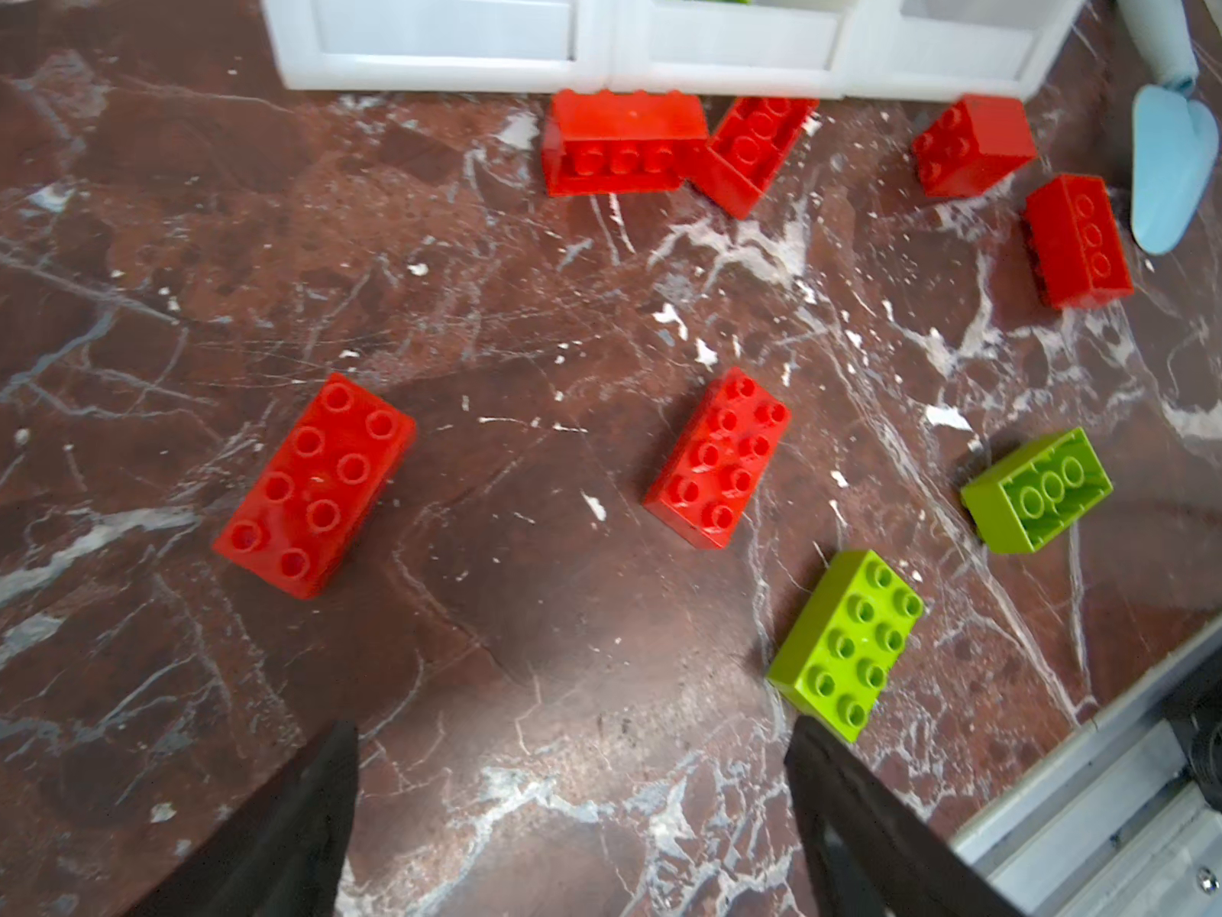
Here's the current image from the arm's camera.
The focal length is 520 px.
1. Suppose the picture is reflected across a vertical line. Would the red plastic lego brick at [287, 536] then sit to the right or left of the lime green studded plastic brick at [842, 647]? Format: JSON
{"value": "right"}
2. Would pushing the lime green studded plastic brick at [842, 647] toward the red plastic lego brick at [287, 536] send it rightward in this image? Format: JSON
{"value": "no"}
